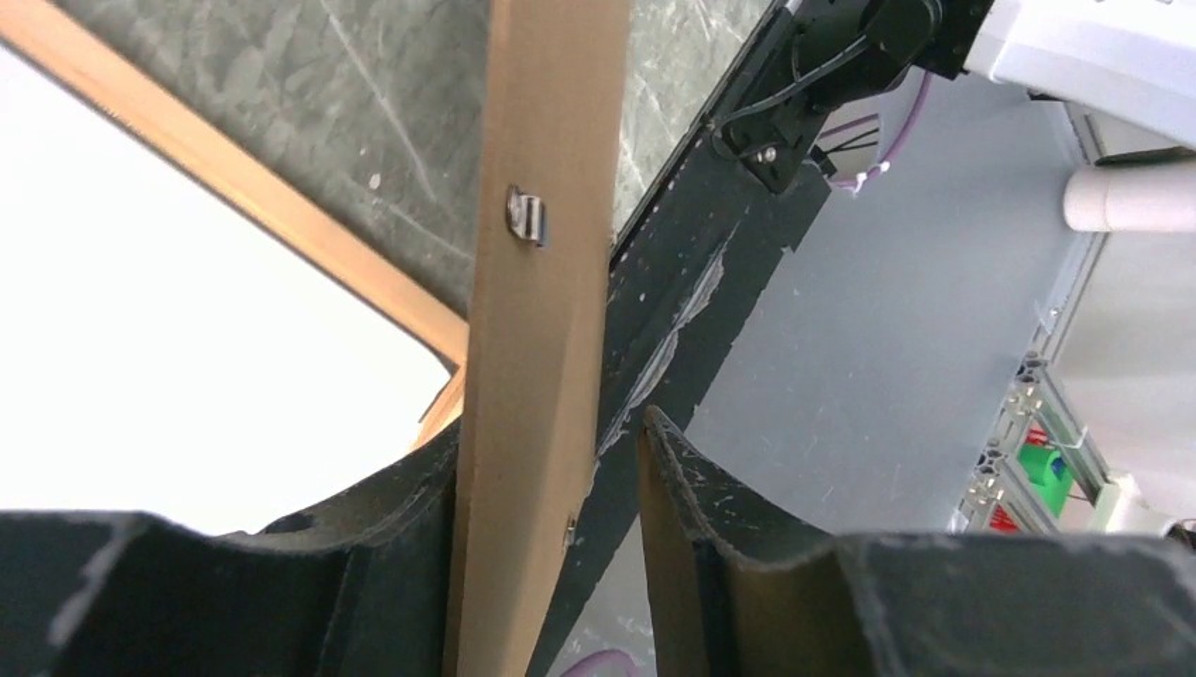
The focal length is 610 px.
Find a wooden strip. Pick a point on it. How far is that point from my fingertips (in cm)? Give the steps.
Where the fingertips would meet: pixel (571, 414), depth ~ 14.9 cm
Wooden strip: pixel (164, 120), depth ~ 25.5 cm
Forward = object depth - fingertip depth = 25.5 - 14.9 = 10.6 cm
Right of the fingertips ~ -17.7 cm
Down from the fingertips ~ -11.2 cm
Straight-line distance = sqrt(forward**2 + right**2 + down**2) = sqrt(10.6**2 + (-17.7)**2 + (-11.2)**2) = 23.5 cm
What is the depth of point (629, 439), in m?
0.41
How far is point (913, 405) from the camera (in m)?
0.59
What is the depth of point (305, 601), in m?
0.05
